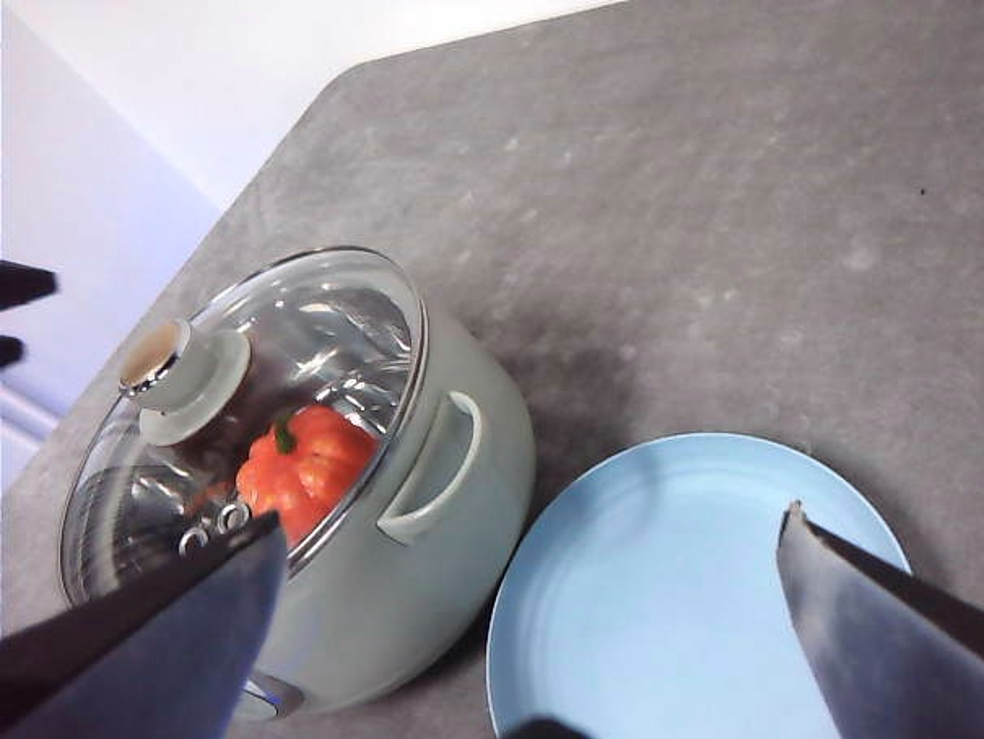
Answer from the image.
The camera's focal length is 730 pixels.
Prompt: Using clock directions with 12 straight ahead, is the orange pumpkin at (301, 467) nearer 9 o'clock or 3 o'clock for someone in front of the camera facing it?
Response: 3 o'clock

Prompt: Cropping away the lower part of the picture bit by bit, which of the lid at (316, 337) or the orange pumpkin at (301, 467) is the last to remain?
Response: The lid

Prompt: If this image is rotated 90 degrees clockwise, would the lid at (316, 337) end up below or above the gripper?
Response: Above

